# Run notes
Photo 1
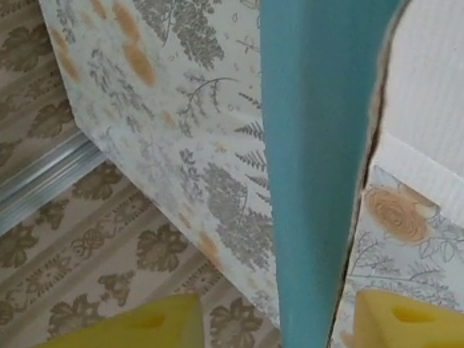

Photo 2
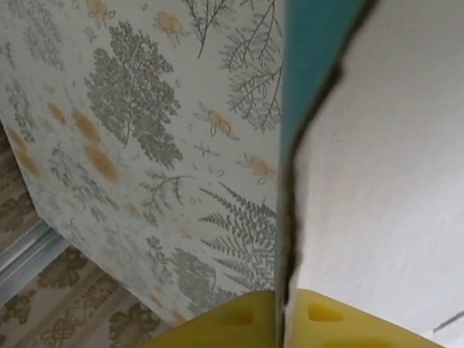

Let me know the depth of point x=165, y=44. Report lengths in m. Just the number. 0.279
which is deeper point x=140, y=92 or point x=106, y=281 point x=106, y=281
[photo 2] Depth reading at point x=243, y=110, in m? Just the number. 0.274
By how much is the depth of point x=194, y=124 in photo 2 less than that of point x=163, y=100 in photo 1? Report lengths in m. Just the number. 0.113
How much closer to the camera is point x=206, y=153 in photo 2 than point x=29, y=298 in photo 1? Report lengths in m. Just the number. 0.354
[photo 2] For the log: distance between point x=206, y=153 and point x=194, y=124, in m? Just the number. 0.024
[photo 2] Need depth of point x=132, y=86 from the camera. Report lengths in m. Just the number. 0.333
